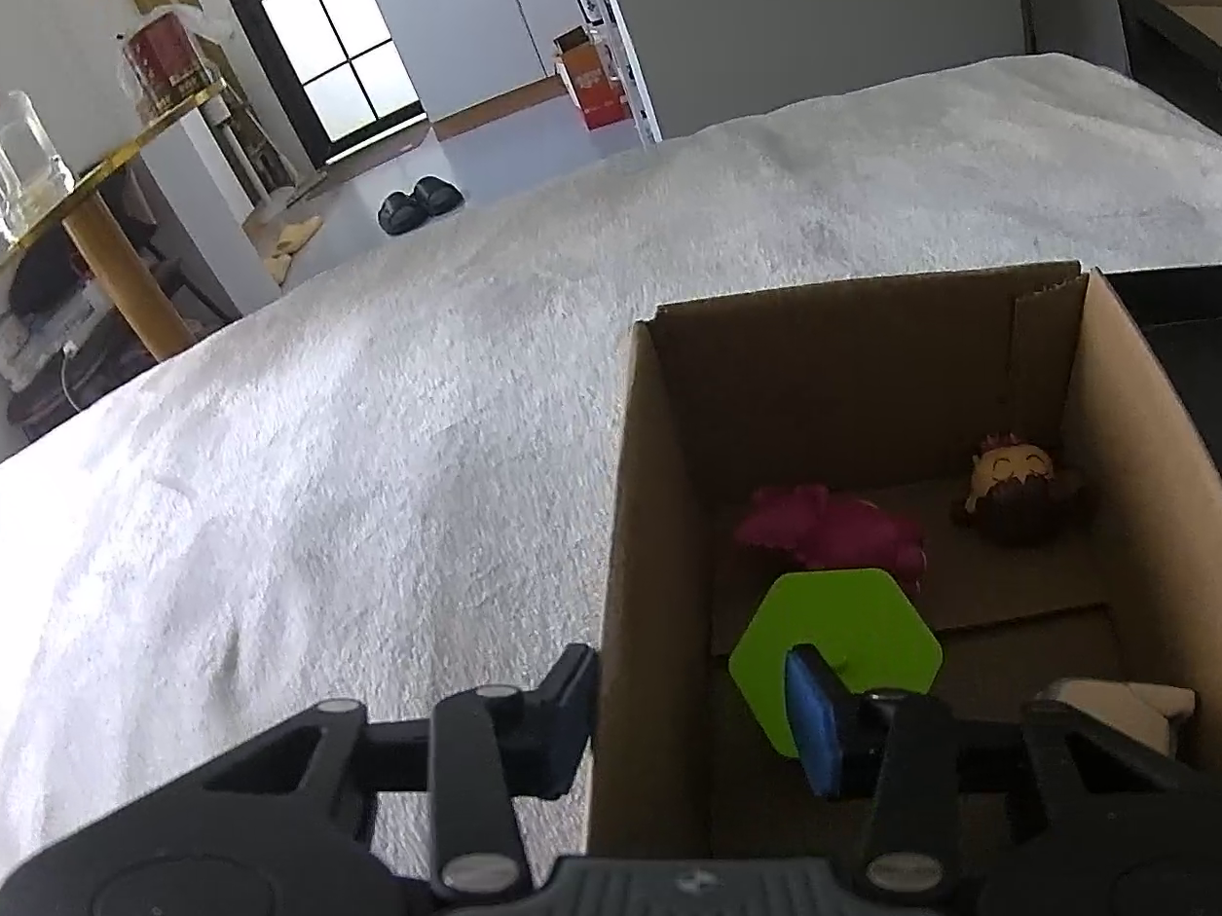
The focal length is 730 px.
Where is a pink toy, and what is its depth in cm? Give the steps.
Position in the image: (825, 526)
Opposite edges: (742, 516), (922, 545)
Size in the image = sqrt((922 - 742)^2 + (545 - 516)^2) = 182 px
Actual size ≈ 5.6 cm
Depth = focal length * actual size / size in the image = 730 * 5.6 / 182 = 22.5 cm
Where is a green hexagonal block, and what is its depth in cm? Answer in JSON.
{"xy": [849, 628], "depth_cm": 17.7}
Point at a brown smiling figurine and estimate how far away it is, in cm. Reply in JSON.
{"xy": [1019, 487], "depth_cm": 21.4}
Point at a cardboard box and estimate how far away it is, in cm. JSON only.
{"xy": [1180, 462], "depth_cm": 14.9}
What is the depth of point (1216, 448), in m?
0.235
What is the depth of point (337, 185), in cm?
235.8
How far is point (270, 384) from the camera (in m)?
0.495
